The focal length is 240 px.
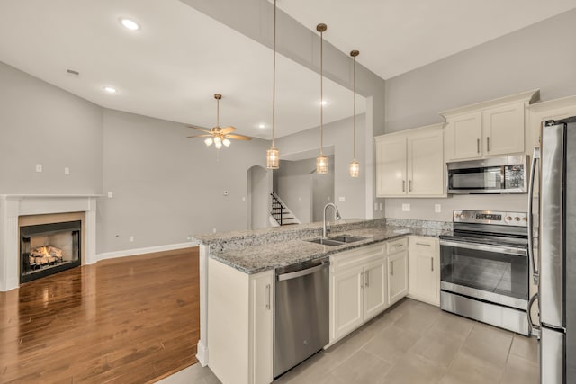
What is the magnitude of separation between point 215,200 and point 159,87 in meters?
3.36

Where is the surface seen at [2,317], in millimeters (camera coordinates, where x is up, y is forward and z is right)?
(-1428, 2756, -3237)

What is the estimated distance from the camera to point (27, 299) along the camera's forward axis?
324cm

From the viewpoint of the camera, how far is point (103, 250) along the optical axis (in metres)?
5.14

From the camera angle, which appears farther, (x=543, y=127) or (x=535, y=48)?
(x=535, y=48)

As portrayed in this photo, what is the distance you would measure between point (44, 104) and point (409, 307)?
641 cm

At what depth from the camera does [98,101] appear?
4.80 meters

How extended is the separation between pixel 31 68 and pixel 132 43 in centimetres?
215

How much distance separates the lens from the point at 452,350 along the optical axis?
2.20 m

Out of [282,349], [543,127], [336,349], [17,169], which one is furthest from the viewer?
[17,169]

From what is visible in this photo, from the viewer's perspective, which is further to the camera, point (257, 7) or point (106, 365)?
point (257, 7)

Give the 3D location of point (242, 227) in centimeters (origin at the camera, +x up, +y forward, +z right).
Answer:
(-112, 755, -141)

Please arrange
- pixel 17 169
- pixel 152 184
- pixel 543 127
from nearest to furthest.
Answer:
pixel 543 127, pixel 17 169, pixel 152 184

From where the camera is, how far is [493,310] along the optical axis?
2.53 meters

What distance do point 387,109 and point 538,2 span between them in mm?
1952

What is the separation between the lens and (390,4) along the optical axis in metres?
2.59

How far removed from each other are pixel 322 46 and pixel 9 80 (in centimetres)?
465

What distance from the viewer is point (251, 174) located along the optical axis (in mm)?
8625

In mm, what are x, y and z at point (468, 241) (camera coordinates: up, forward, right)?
(-545, 2676, 1985)

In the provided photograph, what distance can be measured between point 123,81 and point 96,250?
3459 mm

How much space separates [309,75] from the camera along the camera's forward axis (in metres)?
3.59

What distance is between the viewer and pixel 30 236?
3984mm

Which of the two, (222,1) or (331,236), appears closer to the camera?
(222,1)
